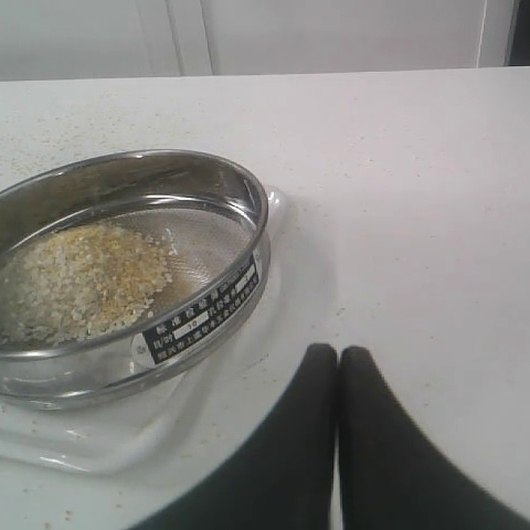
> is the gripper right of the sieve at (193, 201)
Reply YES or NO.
YES
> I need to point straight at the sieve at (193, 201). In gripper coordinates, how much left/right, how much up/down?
It's 11.0 centimeters to the left and 4.9 centimeters down.
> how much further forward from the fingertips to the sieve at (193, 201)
The sieve at (193, 201): 31.6 centimeters.
